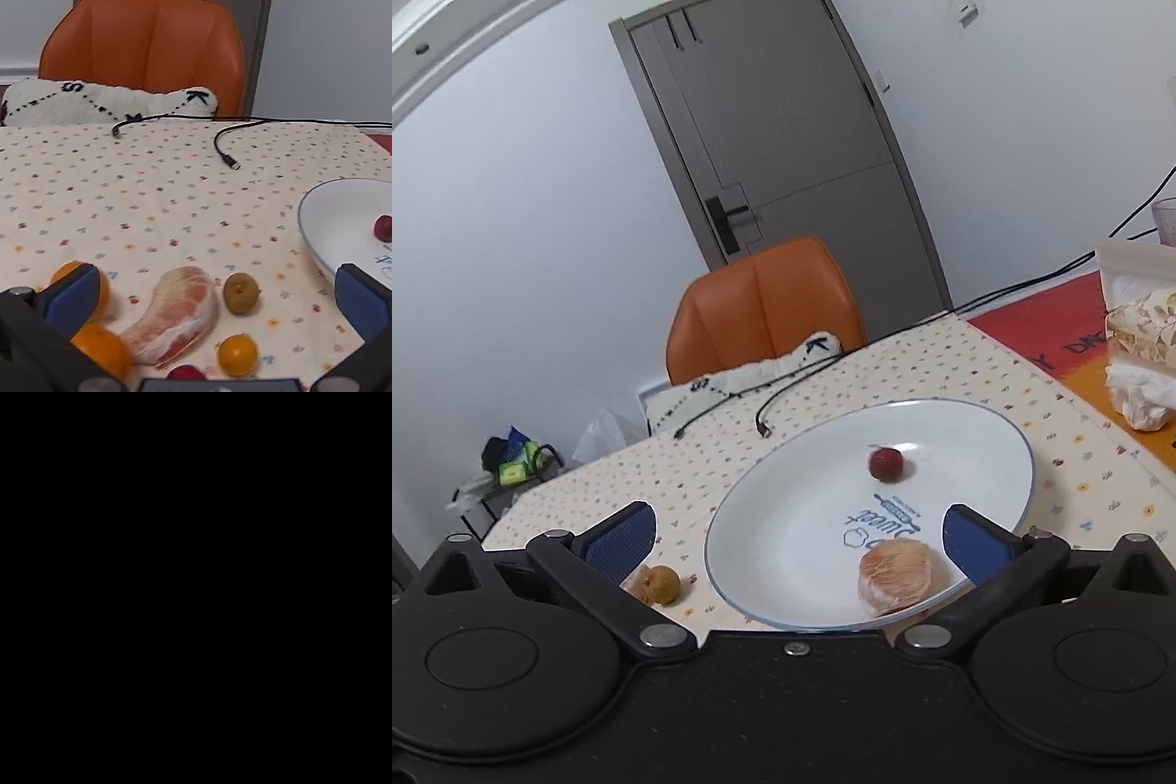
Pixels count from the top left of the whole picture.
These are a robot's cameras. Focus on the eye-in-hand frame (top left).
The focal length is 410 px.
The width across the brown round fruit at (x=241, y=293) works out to 0.025 meters.
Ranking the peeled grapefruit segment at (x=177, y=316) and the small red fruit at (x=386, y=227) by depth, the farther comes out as the small red fruit.
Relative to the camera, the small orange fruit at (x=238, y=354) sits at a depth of 0.212 meters.
